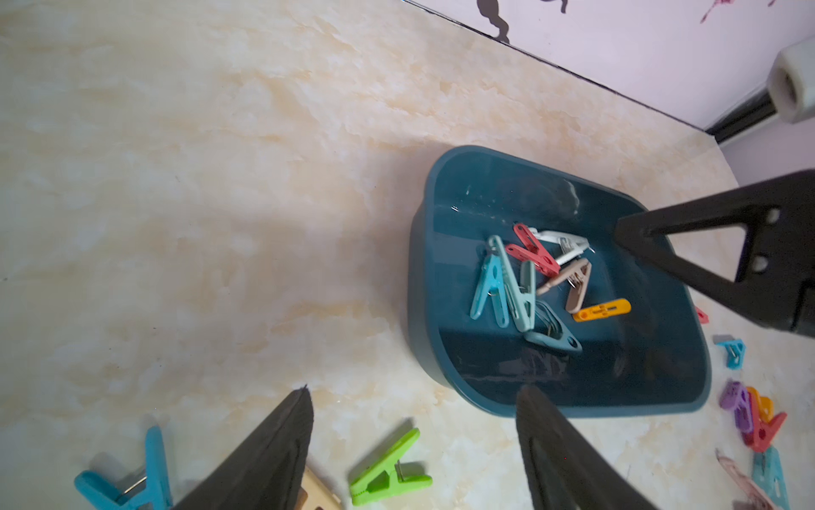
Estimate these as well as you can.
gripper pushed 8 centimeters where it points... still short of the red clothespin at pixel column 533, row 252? yes
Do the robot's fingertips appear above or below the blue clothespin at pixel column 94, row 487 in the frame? above
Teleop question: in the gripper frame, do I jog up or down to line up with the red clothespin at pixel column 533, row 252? down
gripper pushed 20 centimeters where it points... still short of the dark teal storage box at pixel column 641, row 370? no
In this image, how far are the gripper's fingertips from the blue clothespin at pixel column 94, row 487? roughly 15 centimeters
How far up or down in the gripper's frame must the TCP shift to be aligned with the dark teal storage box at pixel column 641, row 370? down: 12 centimeters
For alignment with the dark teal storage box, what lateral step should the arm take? right: 21 centimeters
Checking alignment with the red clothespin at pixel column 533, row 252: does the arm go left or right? right
